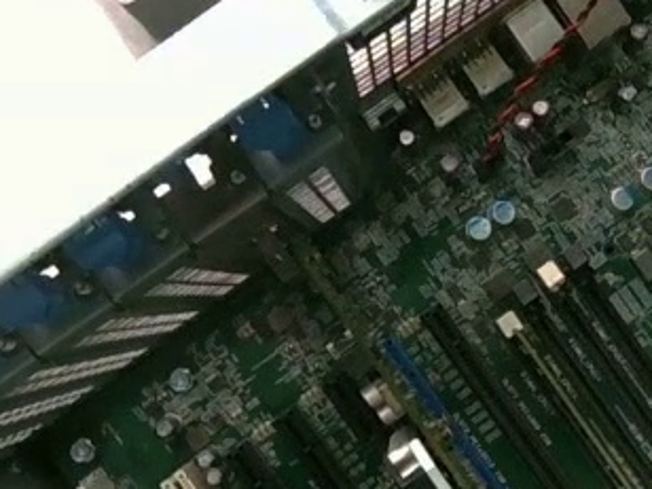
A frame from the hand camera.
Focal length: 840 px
What distance is the surface at 430,263 from the camera at (m)? Tell me briefly.
It's 0.284 m away.
Is the camera more than 0.09 m away from the surface at 348,159? (yes/no)
yes
Measure how far the surface at 598,337 and the green circuit-patterned motherboard at 612,308 are from each other. (in m) Tell me briefly.
It's about 0.011 m.
The surface at 212,343 and the surface at 640,225: distance (m)? Tell me briefly.
Best guess: 0.152 m.
how far the surface at 568,335 from the surface at 430,263
(in m) Tell me briefly.
approx 0.053 m
Depth to the green circuit-patterned motherboard at 612,308, please. (in m) Tell me briefly.
The green circuit-patterned motherboard at 612,308 sits about 0.271 m away.
Work out how far the surface at 134,3 is from the camera's viewpoint. (in m) Tell me briefly.
Roughly 0.281 m.
Would the surface at 598,337 be more than 0.1 m from the camera in this shot? (yes/no)
yes
